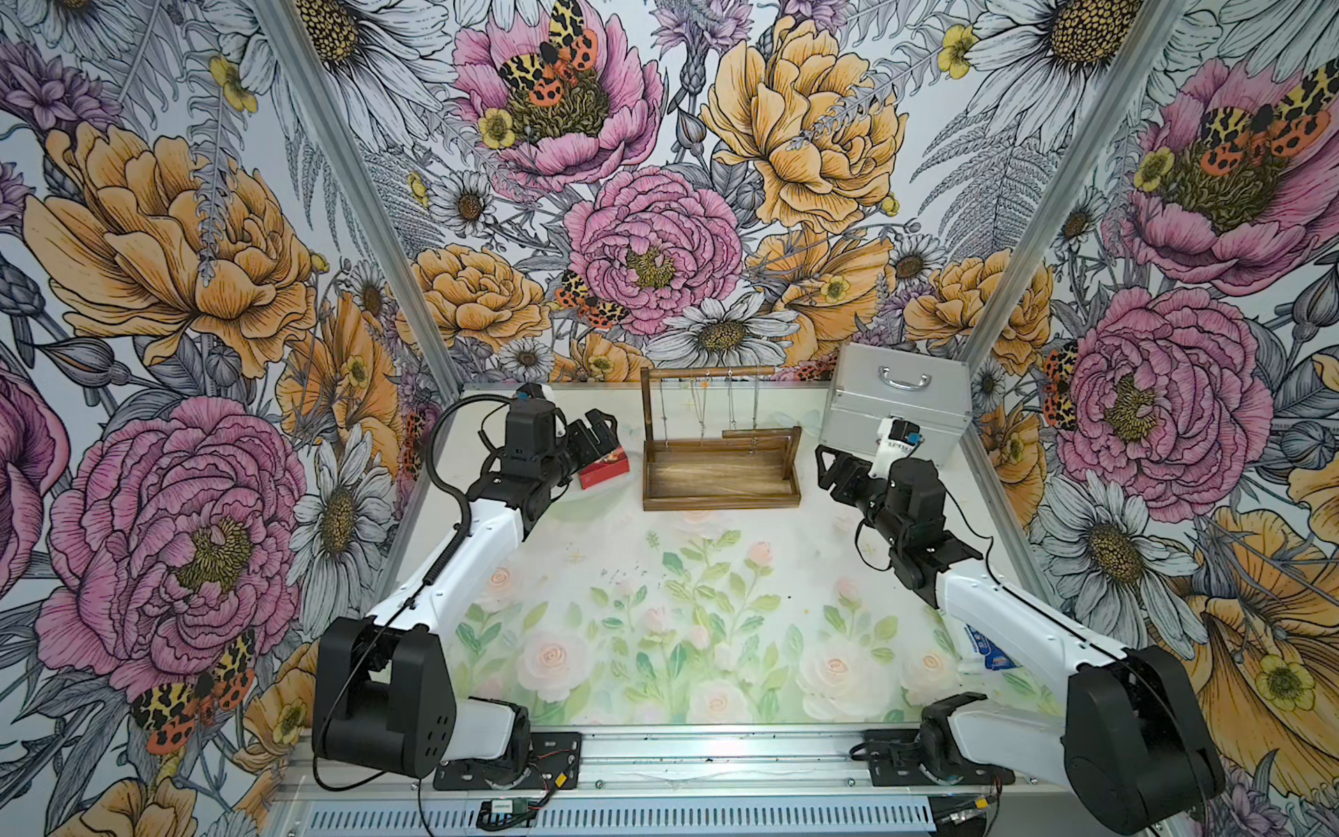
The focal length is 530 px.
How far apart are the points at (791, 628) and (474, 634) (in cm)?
52.3
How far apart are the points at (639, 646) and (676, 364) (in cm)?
64.0
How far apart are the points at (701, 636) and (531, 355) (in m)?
0.723
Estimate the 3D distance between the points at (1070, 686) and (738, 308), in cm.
85.5
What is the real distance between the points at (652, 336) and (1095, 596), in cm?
94.1
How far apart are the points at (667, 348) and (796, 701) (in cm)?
74.7
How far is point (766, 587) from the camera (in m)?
0.937
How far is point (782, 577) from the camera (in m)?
0.940
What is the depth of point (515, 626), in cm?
88.6
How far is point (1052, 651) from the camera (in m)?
0.474
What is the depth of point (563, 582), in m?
0.938
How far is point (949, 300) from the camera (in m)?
1.106
